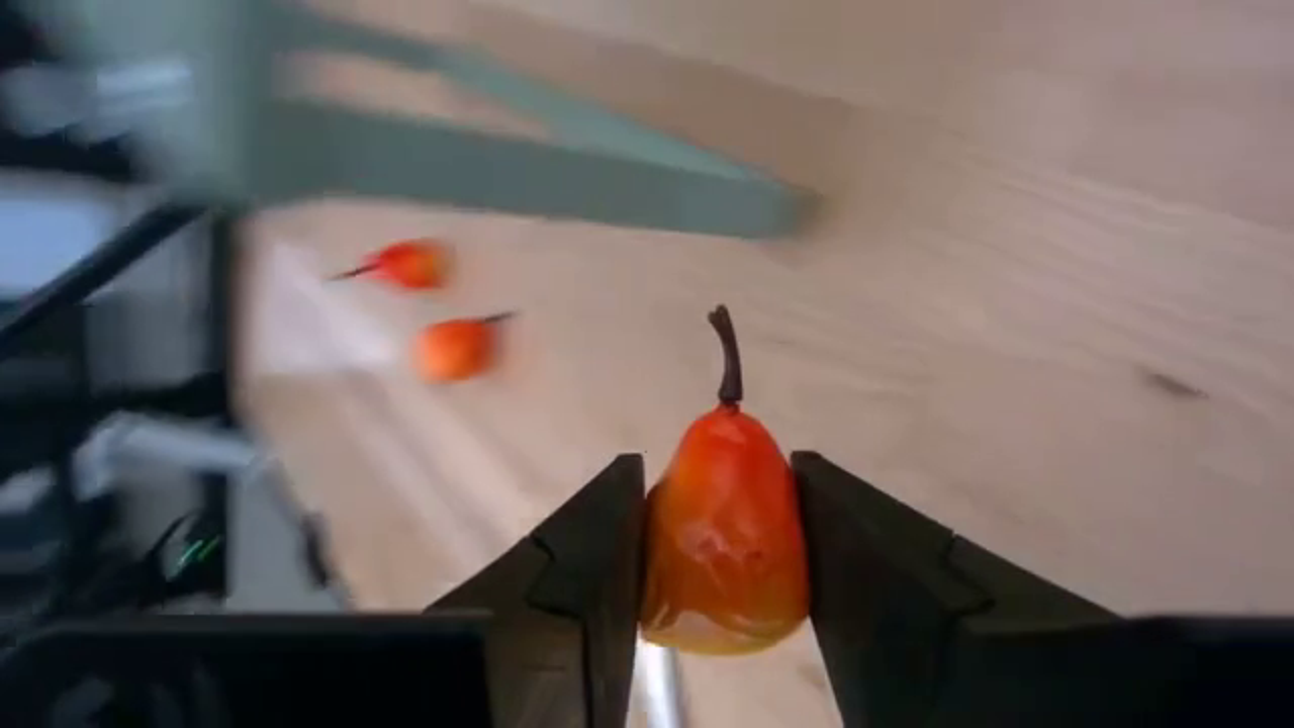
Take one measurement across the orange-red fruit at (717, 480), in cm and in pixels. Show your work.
Real size ≈ 2.0 cm
Edges: (660, 480), (793, 480)
Apparent size = 793 - 660 = 133 px
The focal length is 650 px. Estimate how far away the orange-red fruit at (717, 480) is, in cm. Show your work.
Depth = focal length × real size / apparent size = 650 × 2.0 / 133 = 9.8 cm
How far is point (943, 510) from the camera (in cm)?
17.5
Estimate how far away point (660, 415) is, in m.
0.247
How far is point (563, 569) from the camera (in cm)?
6.6
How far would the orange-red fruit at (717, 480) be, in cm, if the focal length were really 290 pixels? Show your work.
Depth = focal length × real size / apparent size = 290 × 2.0 / 133 = 4.4 cm
